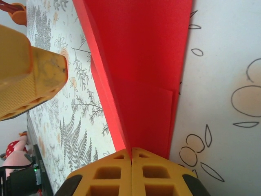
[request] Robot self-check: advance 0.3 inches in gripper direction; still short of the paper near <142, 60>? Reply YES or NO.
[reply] YES
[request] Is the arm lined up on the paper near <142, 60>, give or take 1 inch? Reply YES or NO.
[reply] NO
